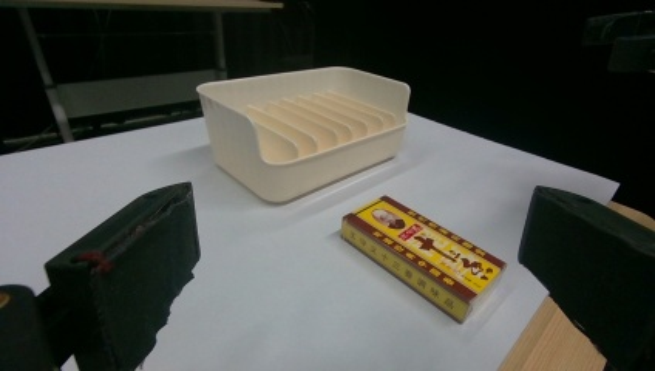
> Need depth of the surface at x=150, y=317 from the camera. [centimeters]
Approximately 6.6 centimeters
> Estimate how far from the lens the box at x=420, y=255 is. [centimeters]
Approximately 25.3 centimeters
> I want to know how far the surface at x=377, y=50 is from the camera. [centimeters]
Approximately 115.6 centimeters
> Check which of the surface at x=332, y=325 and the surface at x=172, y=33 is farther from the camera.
The surface at x=172, y=33
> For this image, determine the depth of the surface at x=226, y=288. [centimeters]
Approximately 24.4 centimeters
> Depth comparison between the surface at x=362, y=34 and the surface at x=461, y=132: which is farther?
The surface at x=362, y=34
